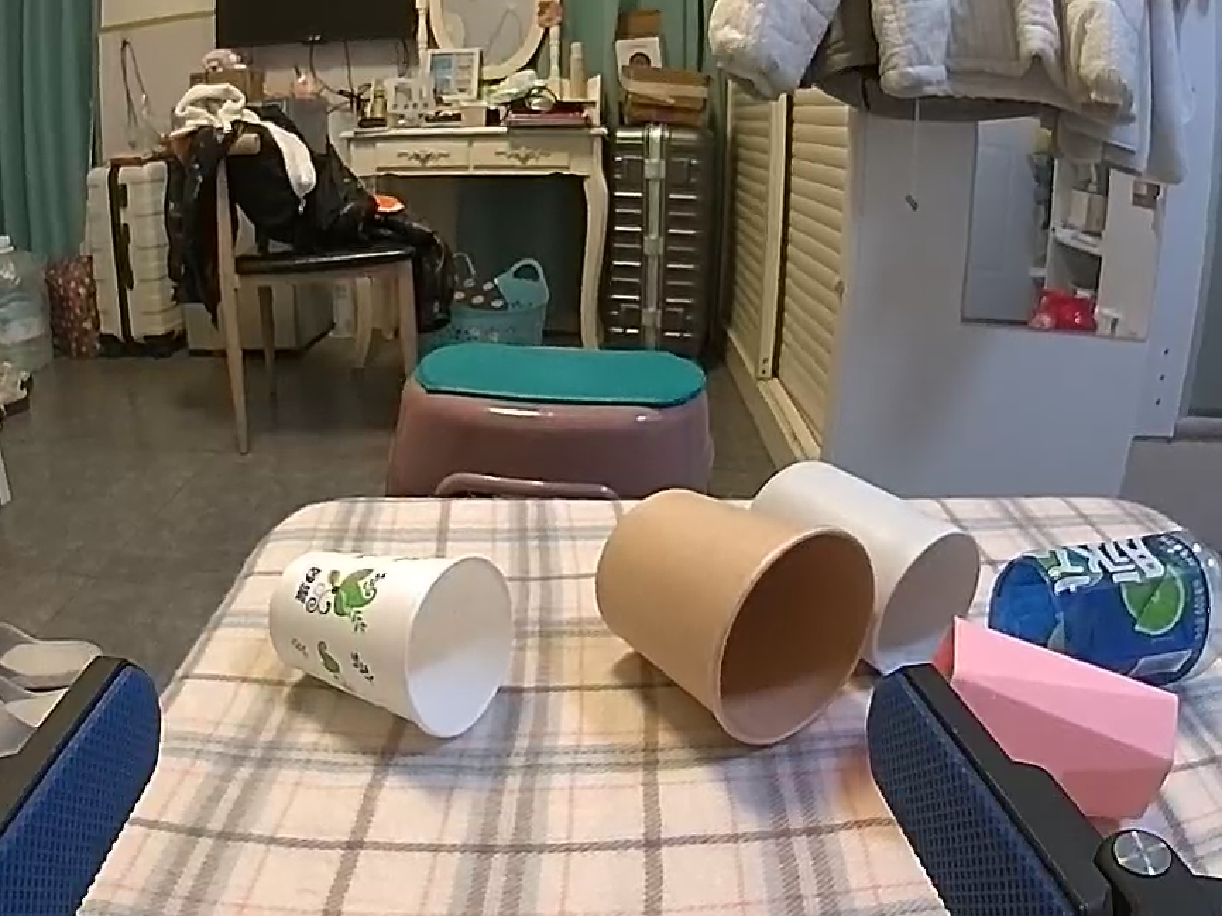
After turning this image a quarter turn clockwise, is the white cup located at (414, 637) below or above the brown paper cup located at (711, 630)?
=> above
Dragging a cursor across the photo from the left edge to the right edge, which would it pass first, the white cup located at (414, 637) or the brown paper cup located at (711, 630)?
=> the white cup
